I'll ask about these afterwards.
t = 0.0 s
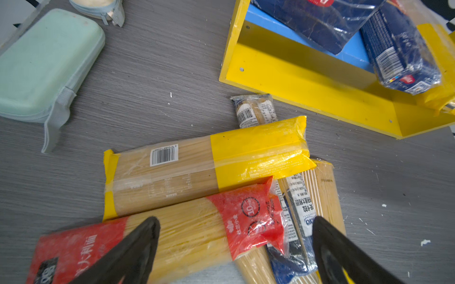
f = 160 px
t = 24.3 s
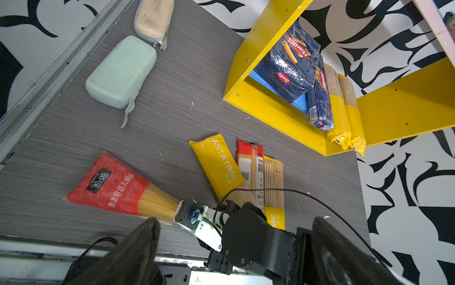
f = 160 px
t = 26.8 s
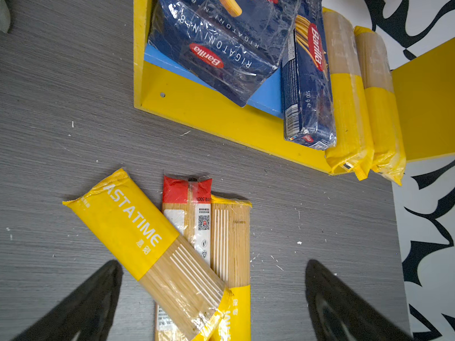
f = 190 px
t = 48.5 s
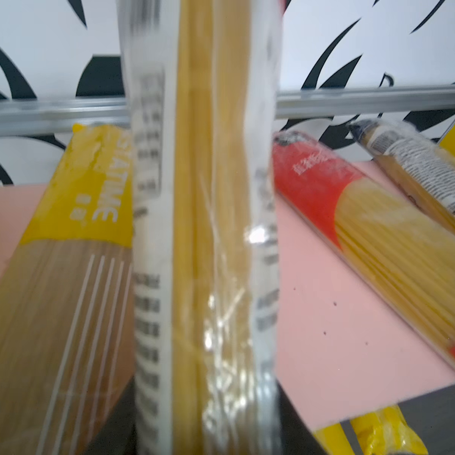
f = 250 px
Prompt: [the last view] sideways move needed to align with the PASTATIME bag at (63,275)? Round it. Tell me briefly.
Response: Maybe 7 centimetres to the left.

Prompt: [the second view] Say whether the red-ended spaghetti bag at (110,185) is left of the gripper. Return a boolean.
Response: True

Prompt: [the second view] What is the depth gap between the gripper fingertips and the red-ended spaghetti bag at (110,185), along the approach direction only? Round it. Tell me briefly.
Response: It's 16 centimetres.

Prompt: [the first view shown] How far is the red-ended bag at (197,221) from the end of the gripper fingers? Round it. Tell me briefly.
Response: Around 10 centimetres, I'd say.

